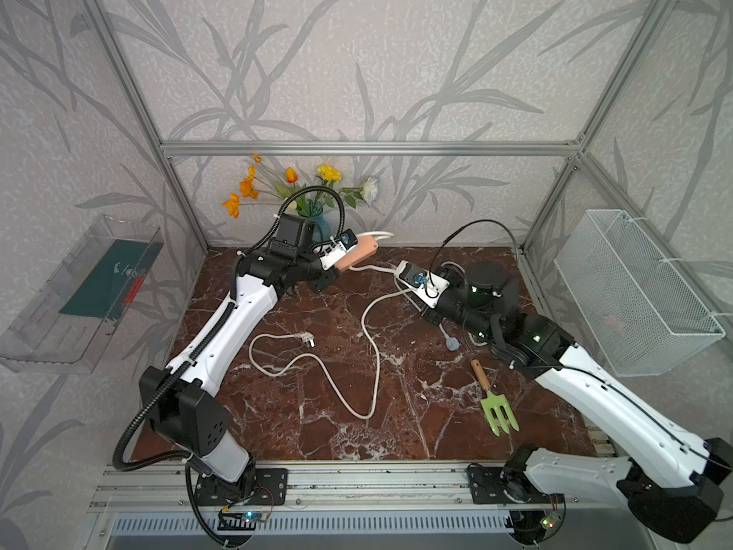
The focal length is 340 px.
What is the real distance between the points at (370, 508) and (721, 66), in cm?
110.2
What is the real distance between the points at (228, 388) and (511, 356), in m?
0.724
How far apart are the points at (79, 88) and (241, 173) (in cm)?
41.4
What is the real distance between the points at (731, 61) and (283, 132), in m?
0.937
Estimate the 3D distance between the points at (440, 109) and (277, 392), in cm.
86.9
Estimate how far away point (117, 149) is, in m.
0.822
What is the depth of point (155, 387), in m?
0.427
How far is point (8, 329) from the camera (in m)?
0.556
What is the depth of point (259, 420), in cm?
84.6
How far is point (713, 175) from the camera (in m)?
0.636
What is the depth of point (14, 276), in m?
0.574
